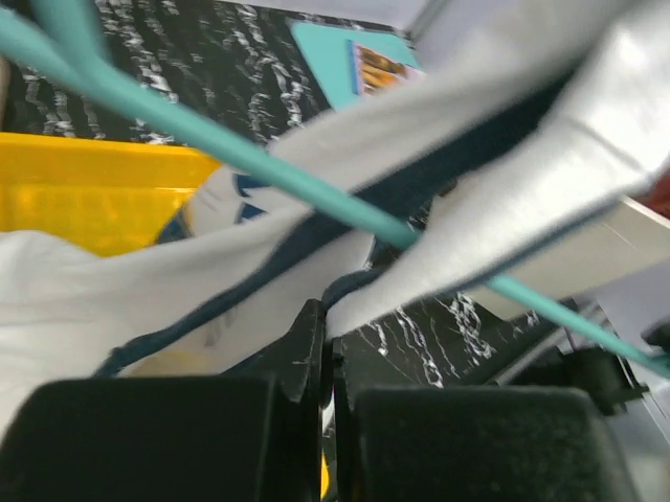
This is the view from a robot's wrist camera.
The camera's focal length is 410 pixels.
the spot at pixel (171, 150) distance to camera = 433 millimetres.
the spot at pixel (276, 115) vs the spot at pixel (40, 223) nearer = The spot at pixel (40, 223).
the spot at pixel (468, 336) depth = 611 millimetres.
